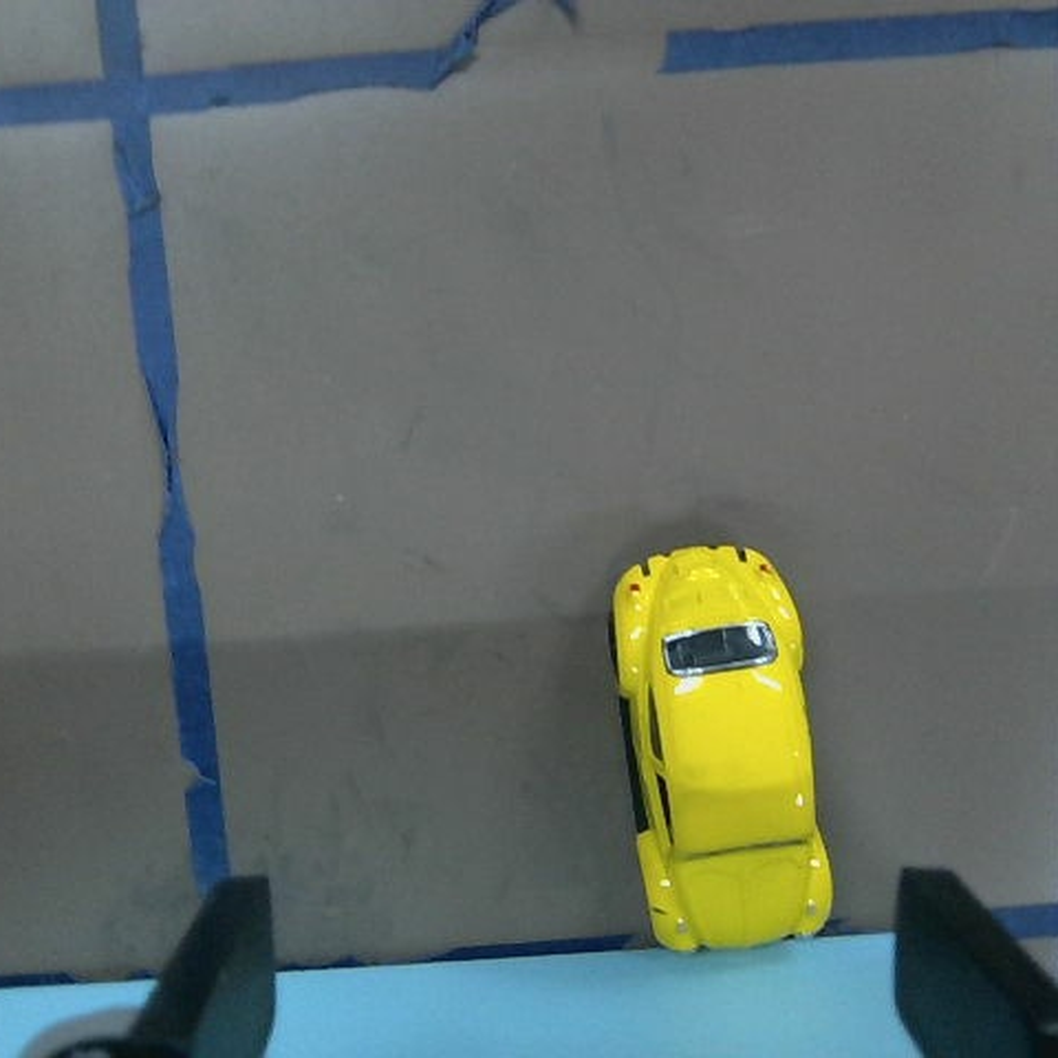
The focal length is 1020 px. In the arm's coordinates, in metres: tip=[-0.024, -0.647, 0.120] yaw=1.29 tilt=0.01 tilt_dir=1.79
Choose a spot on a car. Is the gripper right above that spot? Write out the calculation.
Car: at (706, 627)
Where the gripper would land: (543, 707)
Offset right in the image ≈ 0.038 m
Offset up in the image ≈ 0.028 m
Image right, in the arm's axes = (cos(yaw), sin(yaw)) = (cos(1.29), sin(1.29)) = (0.277, 0.961)
Image up, in the arm's axes = (-sin(yaw), cos(yaw)) = (-0.961, 0.277)
Move = offset right × image right + offset up × image up = 0.038 × (0.277, 0.961) + 0.028 × (-0.961, 0.277) = (-0.016, 0.044) m
Target = tip + move = (-0.024, -0.647) + (-0.016, 0.044) = (-0.040, -0.603) m
Length of the move = √((-0.016)² + 0.044²) = 0.047 m
Lined up (within 0.02 m)? 0.047 ≥ 0.02, so no
